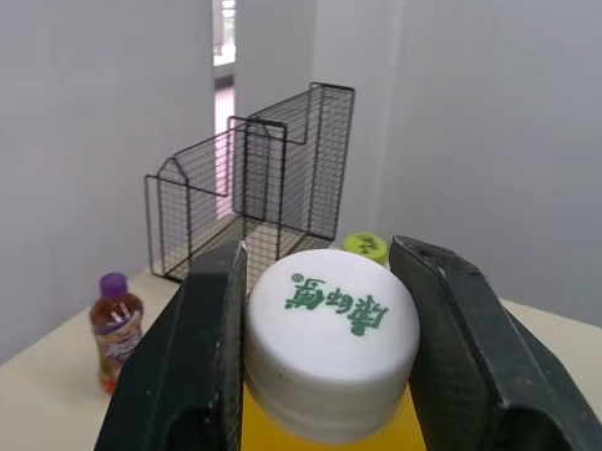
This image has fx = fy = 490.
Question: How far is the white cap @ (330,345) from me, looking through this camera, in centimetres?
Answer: 7.7cm.

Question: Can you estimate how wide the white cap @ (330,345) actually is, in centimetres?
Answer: 2.8cm.

